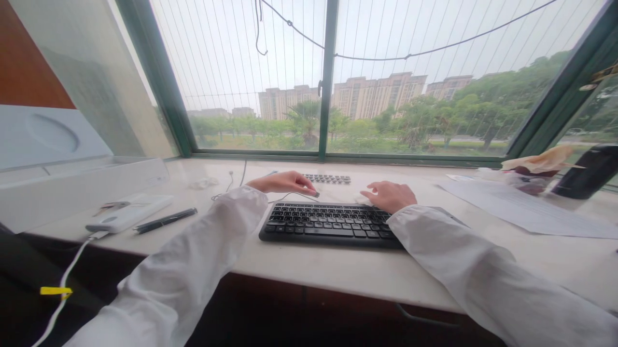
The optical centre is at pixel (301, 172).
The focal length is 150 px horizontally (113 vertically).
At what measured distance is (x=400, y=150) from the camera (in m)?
6.33

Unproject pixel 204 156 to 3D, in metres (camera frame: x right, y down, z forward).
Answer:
(-0.707, -0.158, 1.094)

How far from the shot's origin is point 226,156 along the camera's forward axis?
1071mm

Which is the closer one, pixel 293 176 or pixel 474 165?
pixel 293 176

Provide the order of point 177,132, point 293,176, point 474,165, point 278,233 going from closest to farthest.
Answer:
point 278,233
point 293,176
point 474,165
point 177,132

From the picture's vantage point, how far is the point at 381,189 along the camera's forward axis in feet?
1.09

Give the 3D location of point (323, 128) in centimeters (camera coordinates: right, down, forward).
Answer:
(11.6, -30.4, 77.1)

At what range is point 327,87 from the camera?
0.68 m

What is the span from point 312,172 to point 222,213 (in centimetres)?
49.0

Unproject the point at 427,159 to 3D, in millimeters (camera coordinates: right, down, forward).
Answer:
(691, -97, 816)

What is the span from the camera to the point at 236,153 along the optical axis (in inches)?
44.83

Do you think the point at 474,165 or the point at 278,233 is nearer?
the point at 278,233

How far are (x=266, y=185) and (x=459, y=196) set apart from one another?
0.60 metres

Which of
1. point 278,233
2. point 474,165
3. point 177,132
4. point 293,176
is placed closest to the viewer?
point 278,233

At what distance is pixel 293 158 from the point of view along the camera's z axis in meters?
1.00

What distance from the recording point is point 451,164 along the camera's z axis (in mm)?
783

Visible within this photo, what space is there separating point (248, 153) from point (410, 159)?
3.457 ft

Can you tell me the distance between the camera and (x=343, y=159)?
866 millimetres

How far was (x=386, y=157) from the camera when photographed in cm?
84.7

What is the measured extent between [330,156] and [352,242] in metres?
0.67

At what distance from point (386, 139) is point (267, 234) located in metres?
5.35

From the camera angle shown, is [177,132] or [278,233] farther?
[177,132]

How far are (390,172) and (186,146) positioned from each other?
128.6 centimetres
